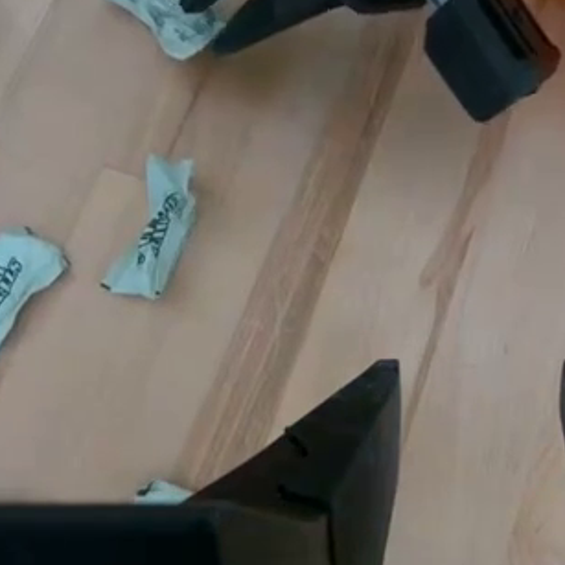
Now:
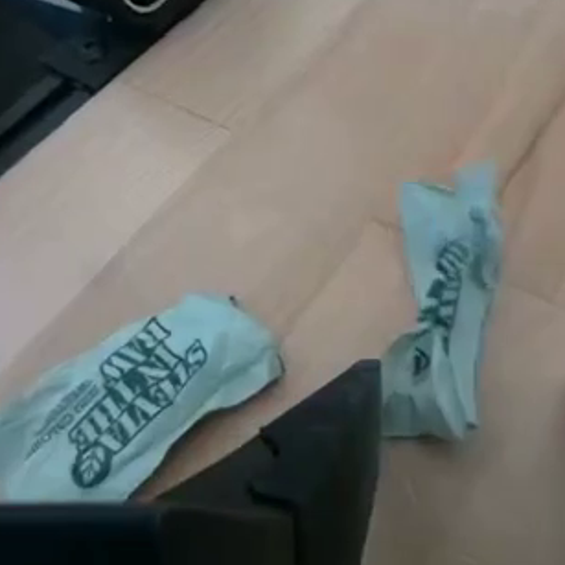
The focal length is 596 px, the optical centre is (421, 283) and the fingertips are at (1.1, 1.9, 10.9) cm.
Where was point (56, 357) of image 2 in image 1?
out of view
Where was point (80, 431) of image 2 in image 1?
out of view
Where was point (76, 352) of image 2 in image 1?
out of view
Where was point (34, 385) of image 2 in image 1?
out of view
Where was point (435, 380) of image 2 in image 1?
[145, 271]
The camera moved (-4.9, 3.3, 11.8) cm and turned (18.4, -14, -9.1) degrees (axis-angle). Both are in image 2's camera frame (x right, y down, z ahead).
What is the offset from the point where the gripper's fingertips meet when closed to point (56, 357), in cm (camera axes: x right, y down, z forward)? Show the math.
In image 1: out of view, so can't triangulate
Depth by eye ≈ 12.3 cm
Right of the camera = (x − centre x) × depth ÷ focal length = (56 − 421) × 12.3 ÷ 596 = -7.5 cm
Down from the camera = (y − centre y) × depth ÷ focal length = (357 − 283) × 12.3 ÷ 596 = 1.5 cm
From the fingertips = (right, down, depth) − fingertips = (-7.5, 1.5, 12.3) − (1.1, 1.9, 10.9) = (-8.6, -0.4, 1.4) cm
Is that point where the fingertips would close? no
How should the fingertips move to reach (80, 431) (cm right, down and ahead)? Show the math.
In image 1: out of view, so can't triangulate
Depth by eye ≈ 11.1 cm
Right of the camera = (x − centre x) × depth ÷ focal length = (80 − 421) × 11.1 ÷ 596 = -6.4 cm
Down from the camera = (y − centre y) × depth ÷ focal length = (431 − 283) × 11.1 ÷ 596 = 2.8 cm
From the fingertips = (right, down, depth) − fingertips = (-6.4, 2.8, 11.1) − (1.1, 1.9, 10.9) = (-7.5, 0.9, 0.2) cm
Is that point where the fingertips would close? no
